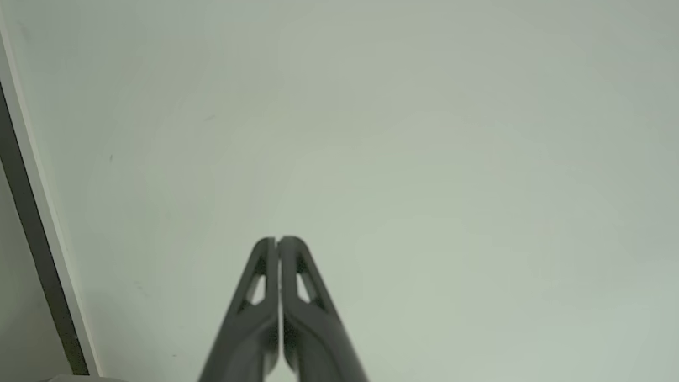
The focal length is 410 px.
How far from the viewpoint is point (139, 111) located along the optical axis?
24.61 inches

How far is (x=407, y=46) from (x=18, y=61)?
594 millimetres

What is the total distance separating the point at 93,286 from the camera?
76.2 centimetres

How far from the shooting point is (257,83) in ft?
2.072

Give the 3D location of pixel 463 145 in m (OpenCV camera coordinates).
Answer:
(0.198, -0.072, 0.715)

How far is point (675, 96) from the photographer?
712mm

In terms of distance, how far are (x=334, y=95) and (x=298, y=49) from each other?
0.088 m

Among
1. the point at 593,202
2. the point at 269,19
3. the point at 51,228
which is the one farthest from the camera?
the point at 593,202

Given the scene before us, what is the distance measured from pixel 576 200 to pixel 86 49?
0.845 meters

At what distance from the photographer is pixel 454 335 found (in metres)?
0.903

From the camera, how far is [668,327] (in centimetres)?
94.7

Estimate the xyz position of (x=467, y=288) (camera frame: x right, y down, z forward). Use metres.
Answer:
(0.249, 0.193, 0.848)

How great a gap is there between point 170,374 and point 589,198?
3.039 feet

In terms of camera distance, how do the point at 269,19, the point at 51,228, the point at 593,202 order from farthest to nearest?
the point at 593,202 → the point at 51,228 → the point at 269,19

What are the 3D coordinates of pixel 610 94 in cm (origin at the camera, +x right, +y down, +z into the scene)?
(41.1, -14.6, 70.2)

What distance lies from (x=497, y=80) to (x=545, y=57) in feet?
0.235

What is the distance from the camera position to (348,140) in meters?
0.690

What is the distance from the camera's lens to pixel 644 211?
31.57 inches

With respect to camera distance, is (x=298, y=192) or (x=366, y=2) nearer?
(x=366, y=2)

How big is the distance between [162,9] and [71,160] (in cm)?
30.1

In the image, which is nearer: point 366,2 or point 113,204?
point 366,2

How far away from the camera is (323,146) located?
69.0cm
